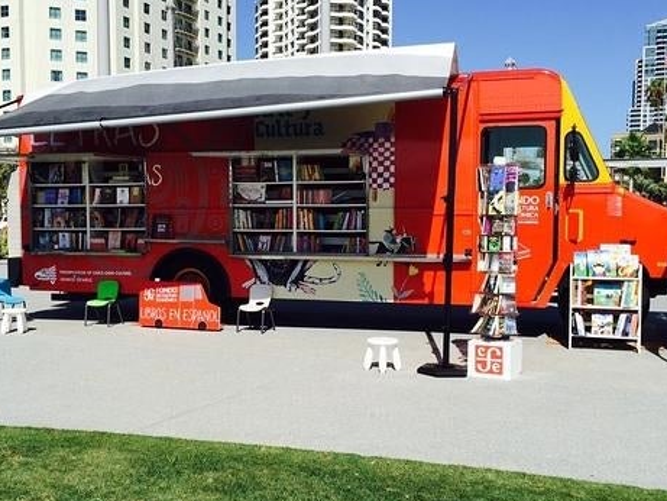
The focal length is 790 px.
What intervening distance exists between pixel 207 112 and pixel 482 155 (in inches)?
141

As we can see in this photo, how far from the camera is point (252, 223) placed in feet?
37.0

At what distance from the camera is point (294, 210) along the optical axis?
11.2 meters

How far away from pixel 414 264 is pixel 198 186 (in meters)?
3.31

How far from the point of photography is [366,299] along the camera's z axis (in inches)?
417

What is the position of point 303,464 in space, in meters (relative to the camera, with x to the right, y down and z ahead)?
(-0.19, 1.36, 5.04)

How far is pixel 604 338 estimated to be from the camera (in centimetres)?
976

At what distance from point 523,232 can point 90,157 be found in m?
6.24

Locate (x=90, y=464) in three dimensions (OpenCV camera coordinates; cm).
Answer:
(-153, 135, 493)

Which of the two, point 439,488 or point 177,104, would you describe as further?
point 177,104

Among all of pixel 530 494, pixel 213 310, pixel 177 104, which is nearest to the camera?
pixel 530 494

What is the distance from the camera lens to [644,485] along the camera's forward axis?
495 centimetres

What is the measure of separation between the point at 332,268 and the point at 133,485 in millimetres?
6338

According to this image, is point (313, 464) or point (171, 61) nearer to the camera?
point (313, 464)

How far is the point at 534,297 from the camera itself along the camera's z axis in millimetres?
10061

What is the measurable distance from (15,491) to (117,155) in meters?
7.71

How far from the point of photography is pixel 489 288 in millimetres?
8082

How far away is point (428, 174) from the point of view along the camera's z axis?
10.3m

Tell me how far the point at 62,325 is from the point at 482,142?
21.5 ft

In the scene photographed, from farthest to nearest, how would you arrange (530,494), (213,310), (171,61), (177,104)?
(171,61) > (213,310) > (177,104) > (530,494)

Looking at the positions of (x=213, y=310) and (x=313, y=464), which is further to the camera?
(x=213, y=310)

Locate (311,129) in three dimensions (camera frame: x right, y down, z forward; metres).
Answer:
(-0.30, -1.65, 10.82)

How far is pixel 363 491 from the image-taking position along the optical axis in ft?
14.9
